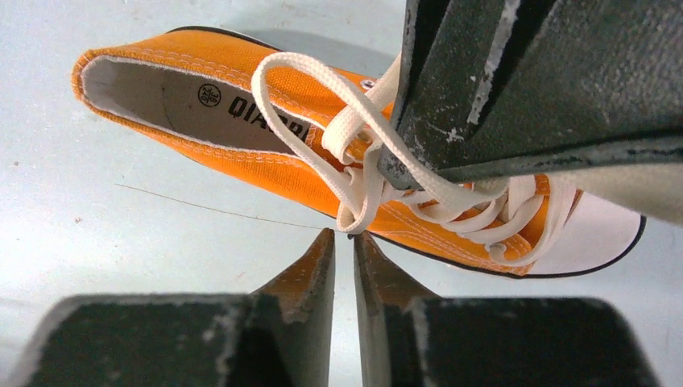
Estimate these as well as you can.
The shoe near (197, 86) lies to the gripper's left.
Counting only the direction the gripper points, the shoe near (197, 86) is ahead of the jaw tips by 6.3cm.
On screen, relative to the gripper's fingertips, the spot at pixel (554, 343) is lower.
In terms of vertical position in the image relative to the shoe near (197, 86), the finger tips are further down.
